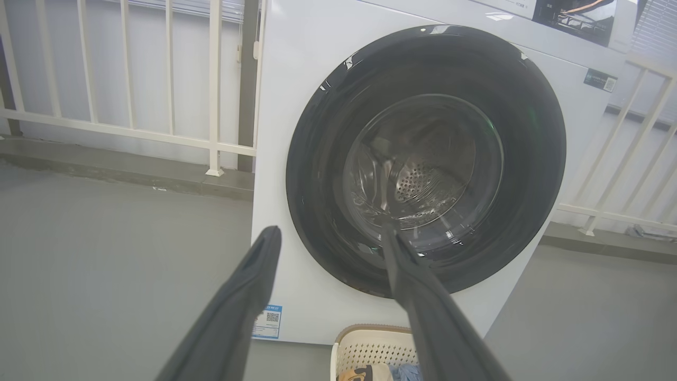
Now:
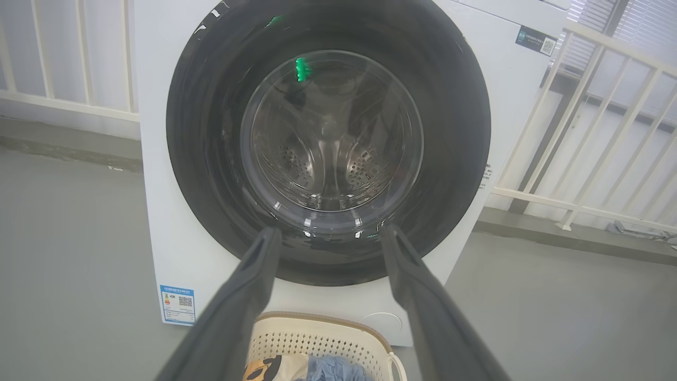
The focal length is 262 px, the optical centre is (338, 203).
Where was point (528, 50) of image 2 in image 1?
[594, 88]
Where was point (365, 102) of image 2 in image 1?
[451, 135]
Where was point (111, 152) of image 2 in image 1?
[154, 173]
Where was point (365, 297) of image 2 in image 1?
hidden
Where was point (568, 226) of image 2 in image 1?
[591, 232]
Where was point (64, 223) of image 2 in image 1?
[126, 244]
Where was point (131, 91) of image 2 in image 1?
[175, 114]
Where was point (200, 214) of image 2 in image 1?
[305, 238]
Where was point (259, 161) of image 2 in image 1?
[354, 188]
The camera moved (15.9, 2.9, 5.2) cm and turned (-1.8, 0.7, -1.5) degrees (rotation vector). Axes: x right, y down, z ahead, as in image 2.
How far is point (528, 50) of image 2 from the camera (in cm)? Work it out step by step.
Match in image 1: (594, 88)
Lens distortion: too large to triangulate
Estimated depth ≈ 37.8 cm
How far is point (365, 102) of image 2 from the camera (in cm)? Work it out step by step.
Match in image 1: (451, 135)
Lens distortion: small
Corrected for the turn = (451, 135) rotated by (1.8, -0.7, 1.5) degrees = (450, 129)
Shift in x = 450 − 365 = 85 px
Pixels from centre = 450 − 338 = 112 px
Depth = (focal length × move right − pixels from centre × move ahead) / shift = (262 × 15.9 − 112 × 5.2) / 85 = (4165.8 − 582.4) / 85 = 3583.4 / 85 = 42.2 cm
